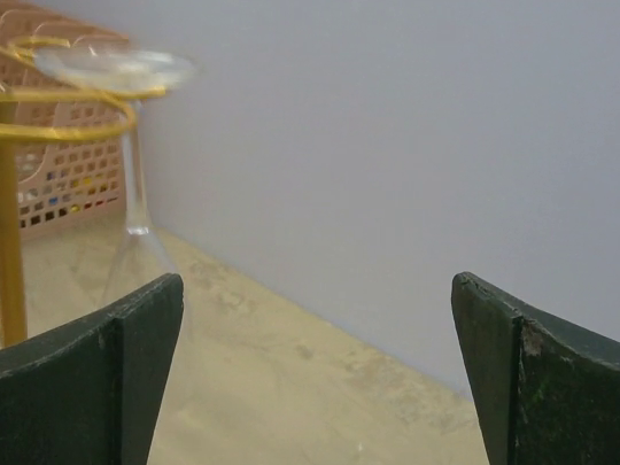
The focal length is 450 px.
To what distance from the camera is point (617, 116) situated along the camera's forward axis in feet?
1.253

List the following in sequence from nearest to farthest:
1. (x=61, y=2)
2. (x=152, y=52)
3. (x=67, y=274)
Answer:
(x=67, y=274), (x=152, y=52), (x=61, y=2)

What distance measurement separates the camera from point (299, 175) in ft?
1.884

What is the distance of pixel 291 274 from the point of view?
62.6 centimetres

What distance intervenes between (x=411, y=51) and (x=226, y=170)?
0.982 feet

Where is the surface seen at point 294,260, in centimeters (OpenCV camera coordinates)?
(-2.1, 3.7, 61.5)

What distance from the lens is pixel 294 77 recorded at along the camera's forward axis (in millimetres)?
538

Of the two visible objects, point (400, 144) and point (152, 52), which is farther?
point (152, 52)

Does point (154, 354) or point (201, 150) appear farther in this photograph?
point (201, 150)

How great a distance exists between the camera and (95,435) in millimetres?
93

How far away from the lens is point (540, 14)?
391 mm

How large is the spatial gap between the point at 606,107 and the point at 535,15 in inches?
4.04

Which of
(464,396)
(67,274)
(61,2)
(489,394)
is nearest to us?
(489,394)

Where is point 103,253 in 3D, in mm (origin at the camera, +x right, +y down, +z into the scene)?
(-295, 30, 649)

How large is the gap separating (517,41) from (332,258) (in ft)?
1.039

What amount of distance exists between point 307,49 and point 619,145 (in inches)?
13.16

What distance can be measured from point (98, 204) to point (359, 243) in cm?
43.5

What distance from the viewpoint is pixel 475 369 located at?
126 millimetres

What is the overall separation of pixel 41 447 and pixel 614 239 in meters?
0.469

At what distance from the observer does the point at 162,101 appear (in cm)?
66.4

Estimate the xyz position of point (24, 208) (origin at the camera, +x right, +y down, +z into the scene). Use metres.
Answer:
(-0.388, -0.033, 0.616)

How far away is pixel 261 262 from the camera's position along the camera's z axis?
2.130 feet
